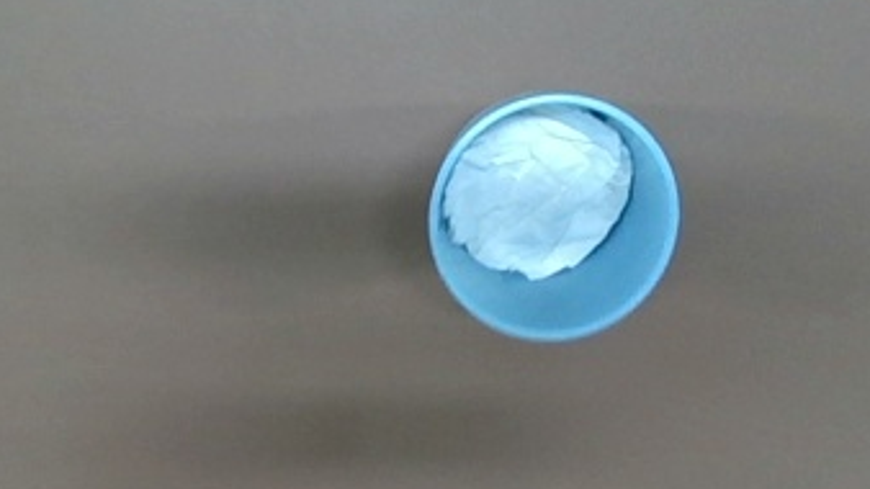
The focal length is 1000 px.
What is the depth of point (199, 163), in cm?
42.2
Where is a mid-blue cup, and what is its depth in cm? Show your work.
Location: (593, 297)
Opposite edges: (431, 217), (678, 217)
Size in the image = 678 - 431 = 247 px
Actual size ≈ 8.5 cm
Depth = focal length × actual size / size in the image = 1000 × 8.5 / 247 = 34.4 cm
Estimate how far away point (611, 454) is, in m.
0.454
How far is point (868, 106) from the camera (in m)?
0.399
